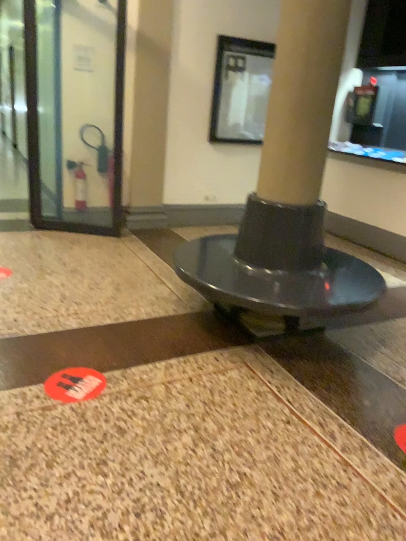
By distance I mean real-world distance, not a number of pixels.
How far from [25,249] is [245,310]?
7.36ft

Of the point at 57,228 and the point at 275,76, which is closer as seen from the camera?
the point at 275,76

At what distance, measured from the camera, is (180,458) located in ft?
6.04

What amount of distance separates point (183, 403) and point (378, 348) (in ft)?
4.71

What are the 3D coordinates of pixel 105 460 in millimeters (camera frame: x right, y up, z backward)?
(-384, -781, -1795)

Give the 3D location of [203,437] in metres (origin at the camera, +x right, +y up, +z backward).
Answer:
(0.00, -0.76, -1.97)

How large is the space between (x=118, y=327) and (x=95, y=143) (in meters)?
2.59

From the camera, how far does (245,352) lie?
270cm

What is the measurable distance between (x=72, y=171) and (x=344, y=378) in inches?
137

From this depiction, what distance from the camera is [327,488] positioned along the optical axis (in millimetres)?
1760

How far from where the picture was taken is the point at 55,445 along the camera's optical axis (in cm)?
185

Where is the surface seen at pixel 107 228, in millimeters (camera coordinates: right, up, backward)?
(-996, 384, -4762)

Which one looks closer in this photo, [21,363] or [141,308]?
[21,363]

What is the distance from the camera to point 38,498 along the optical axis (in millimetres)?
1602

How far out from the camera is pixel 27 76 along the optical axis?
4266mm

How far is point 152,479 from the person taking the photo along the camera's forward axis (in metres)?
1.73

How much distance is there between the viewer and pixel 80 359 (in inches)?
97.4

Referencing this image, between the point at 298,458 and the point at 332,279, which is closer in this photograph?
the point at 298,458

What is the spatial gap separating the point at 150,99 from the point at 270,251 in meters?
2.92

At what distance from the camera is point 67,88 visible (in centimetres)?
448

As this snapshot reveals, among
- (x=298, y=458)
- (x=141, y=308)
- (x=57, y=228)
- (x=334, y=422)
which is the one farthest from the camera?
(x=57, y=228)

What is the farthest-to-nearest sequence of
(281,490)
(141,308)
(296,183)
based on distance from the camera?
1. (141,308)
2. (296,183)
3. (281,490)

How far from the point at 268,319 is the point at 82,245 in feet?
7.25
